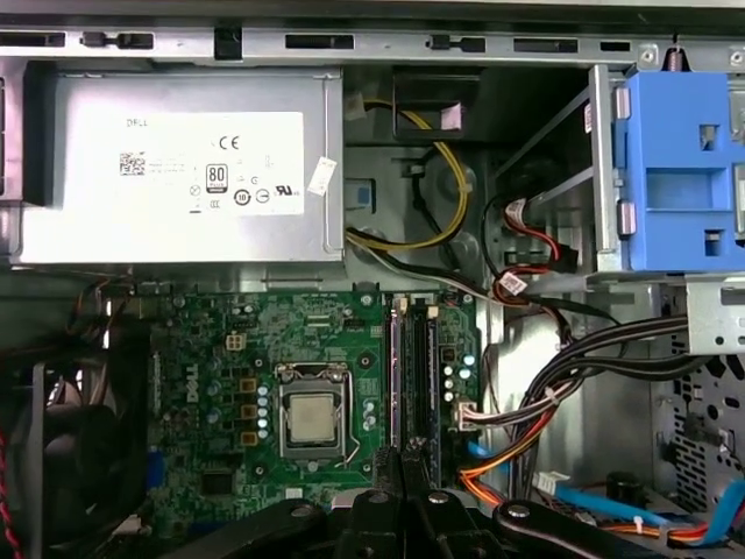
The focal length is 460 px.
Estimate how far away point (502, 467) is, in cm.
29.1
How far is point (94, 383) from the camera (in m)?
0.23
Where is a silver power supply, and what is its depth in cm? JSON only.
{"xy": [175, 174], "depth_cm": 18.7}
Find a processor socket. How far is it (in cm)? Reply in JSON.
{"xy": [313, 416], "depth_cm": 31.9}
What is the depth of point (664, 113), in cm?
18.4
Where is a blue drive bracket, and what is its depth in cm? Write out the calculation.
Location: (688, 164)
Edges: (681, 72), (681, 271)
Span in the image = 271 − 72 = 199 px
Actual span ≈ 8.1 cm
Depth = focal length × actual span ÷ span in the image = 460 × 8.1 ÷ 199 = 18.7 cm
